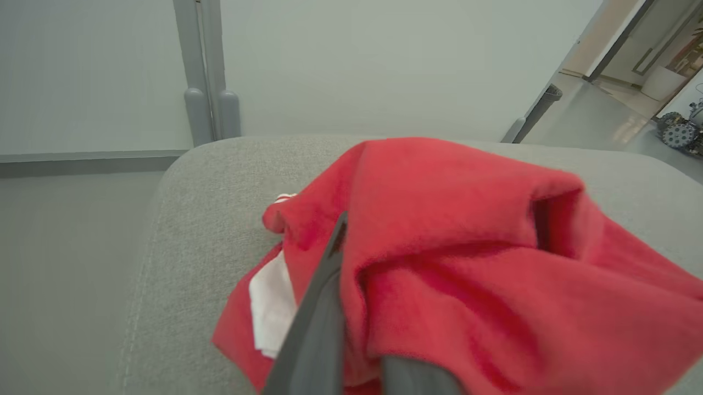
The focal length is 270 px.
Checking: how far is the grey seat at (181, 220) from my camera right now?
The grey seat at (181, 220) is at a depth of 9.0 inches.
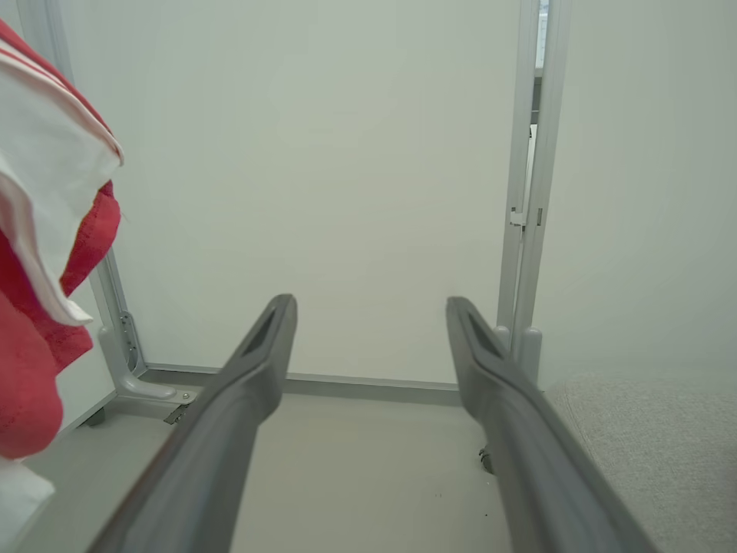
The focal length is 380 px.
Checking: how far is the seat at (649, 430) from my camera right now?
The seat at (649, 430) is at a depth of 14.6 inches.
